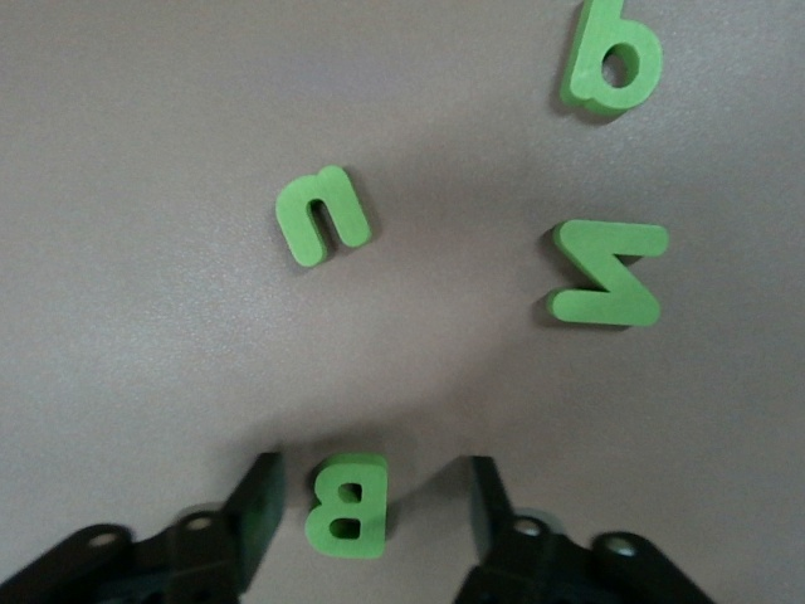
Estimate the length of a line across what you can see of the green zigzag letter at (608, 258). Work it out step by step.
True size ≈ 2.9 cm
Endpoints: (603, 322), (612, 223)
Size in pixels = √((612 - 603)² + (322 - 223)²) = 99 px
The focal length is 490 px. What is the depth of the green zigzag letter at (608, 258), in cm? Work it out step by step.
Depth = focal length × true size / size in pixels = 490 × 2.9 / 99 = 14.4 cm
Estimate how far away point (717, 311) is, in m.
0.15
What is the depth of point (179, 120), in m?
0.14
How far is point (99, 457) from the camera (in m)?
0.15
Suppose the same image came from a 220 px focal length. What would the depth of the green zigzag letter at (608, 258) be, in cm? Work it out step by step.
Depth = focal length × true size / size in pixels = 220 × 2.9 / 99 = 6.4 cm
